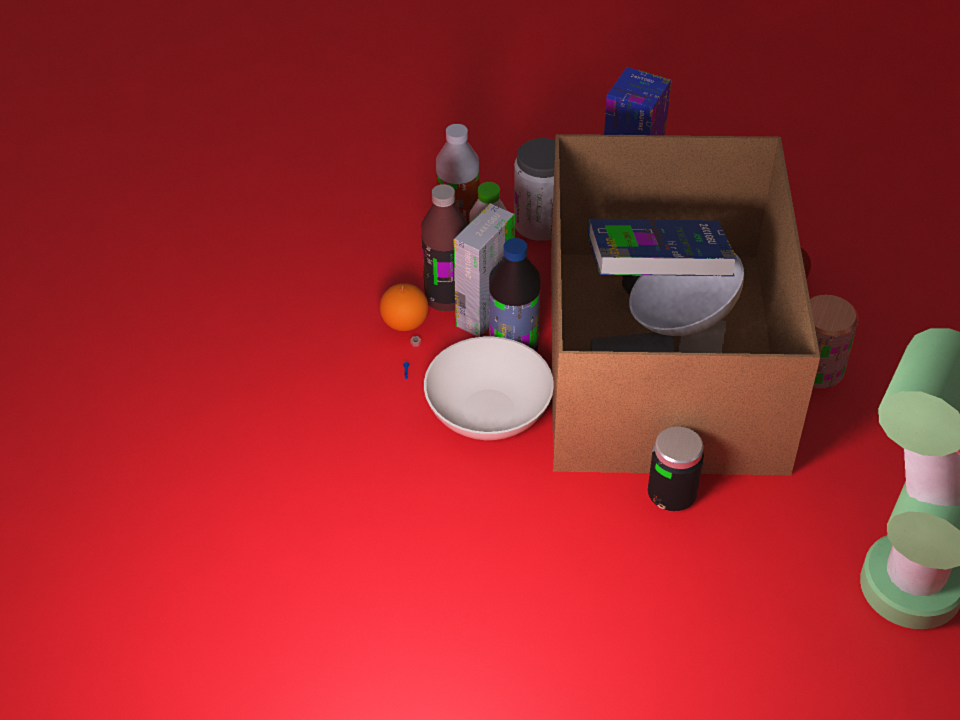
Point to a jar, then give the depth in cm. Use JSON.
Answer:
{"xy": [534, 188], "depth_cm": 204.9}

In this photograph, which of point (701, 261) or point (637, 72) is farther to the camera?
point (637, 72)

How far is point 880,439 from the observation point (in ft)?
6.14

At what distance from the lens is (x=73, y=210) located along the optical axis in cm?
218.0

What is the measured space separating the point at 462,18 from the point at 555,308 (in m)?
0.86

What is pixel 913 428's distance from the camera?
4.829 feet

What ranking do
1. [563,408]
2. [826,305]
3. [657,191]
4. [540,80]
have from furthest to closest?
[540,80] → [657,191] → [826,305] → [563,408]

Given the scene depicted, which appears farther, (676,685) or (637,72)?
(637,72)

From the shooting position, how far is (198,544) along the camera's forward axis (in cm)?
176.7

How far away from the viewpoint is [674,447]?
5.697 feet

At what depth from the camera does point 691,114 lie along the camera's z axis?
232.6cm

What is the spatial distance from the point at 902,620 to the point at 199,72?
143.3 cm

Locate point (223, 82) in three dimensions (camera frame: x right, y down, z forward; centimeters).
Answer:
(-42.2, -45.7, 239.1)

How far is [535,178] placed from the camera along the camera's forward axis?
2.04 m

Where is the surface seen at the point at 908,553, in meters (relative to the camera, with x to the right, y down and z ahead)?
(0.473, 0.213, 1.603)

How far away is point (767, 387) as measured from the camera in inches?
67.38

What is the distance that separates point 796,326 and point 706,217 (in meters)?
0.31

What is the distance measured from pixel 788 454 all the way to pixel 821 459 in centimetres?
7.1

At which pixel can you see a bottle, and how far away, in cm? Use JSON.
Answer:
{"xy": [515, 296], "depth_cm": 186.9}
